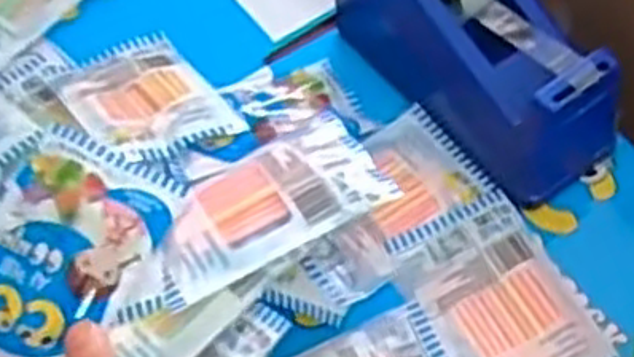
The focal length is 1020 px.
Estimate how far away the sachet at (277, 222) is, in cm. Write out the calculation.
Edges: (155, 265), (368, 154)
Actual span ≈ 10.0 cm
Span in the image = √((368 - 155)² + (265 - 154)²) = 240 px
Distance from the camera = focal length × actual span / span in the image = 1020 × 10.0 / 240 = 42.5 cm
